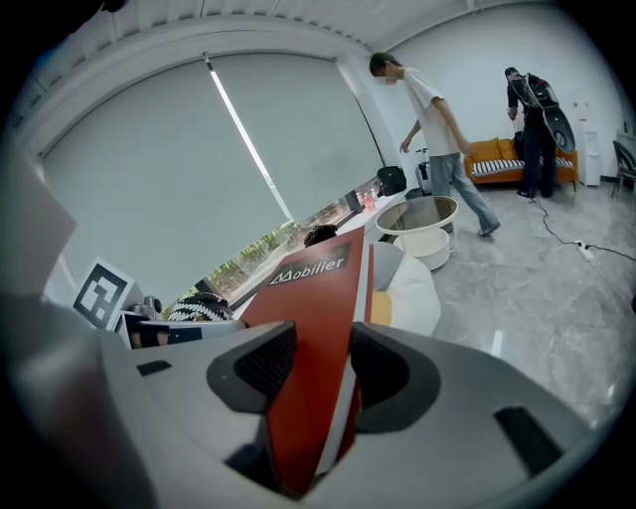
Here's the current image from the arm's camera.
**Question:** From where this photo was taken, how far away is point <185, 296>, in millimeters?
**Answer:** 819

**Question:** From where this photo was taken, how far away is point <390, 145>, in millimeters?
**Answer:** 1753

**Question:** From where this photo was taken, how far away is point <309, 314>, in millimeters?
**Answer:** 124

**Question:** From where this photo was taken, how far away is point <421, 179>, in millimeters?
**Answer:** 2110

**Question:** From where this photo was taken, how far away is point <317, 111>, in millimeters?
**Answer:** 1238

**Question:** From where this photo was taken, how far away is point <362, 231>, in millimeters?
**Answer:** 184

